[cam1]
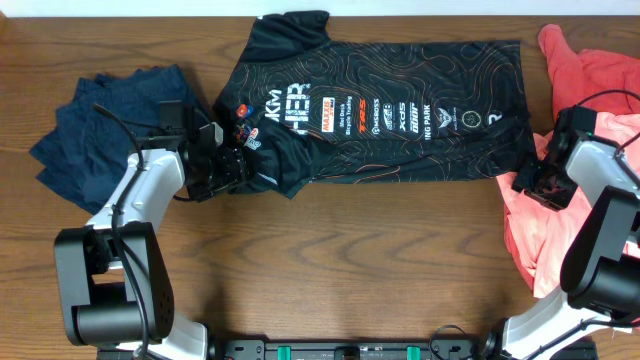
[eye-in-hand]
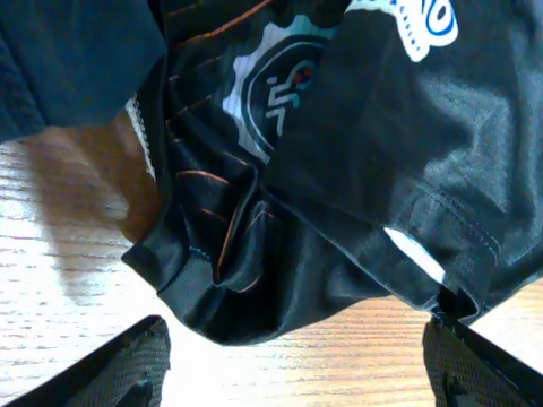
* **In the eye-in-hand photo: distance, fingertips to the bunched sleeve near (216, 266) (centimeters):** 3.0
